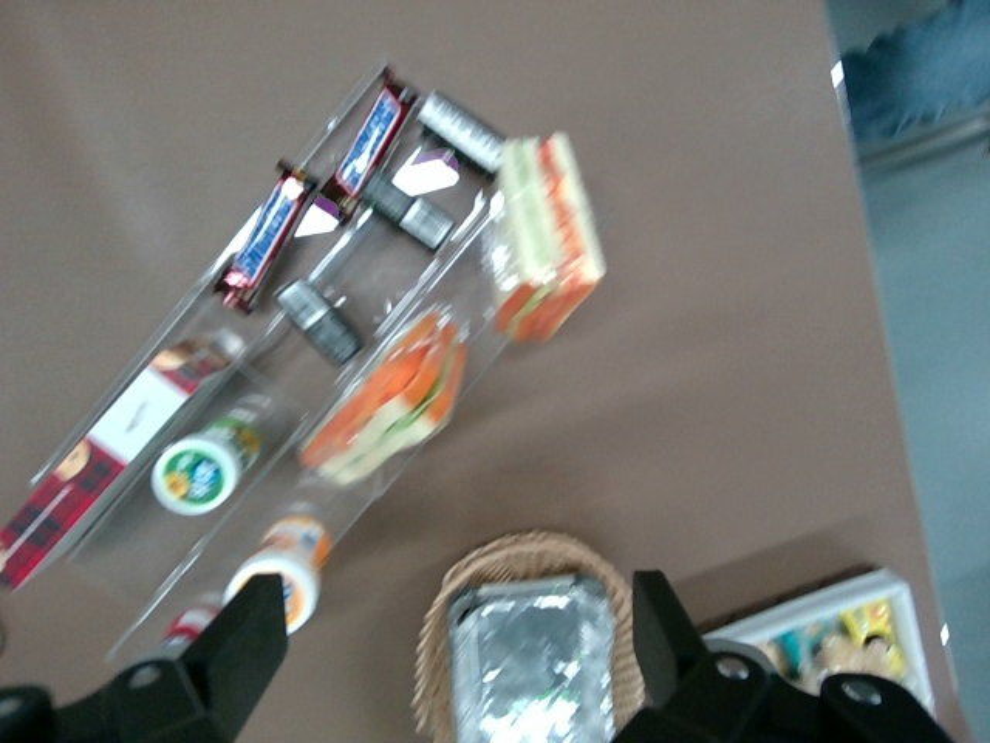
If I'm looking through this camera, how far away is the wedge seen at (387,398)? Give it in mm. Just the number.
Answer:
368
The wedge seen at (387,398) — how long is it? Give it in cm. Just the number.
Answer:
15
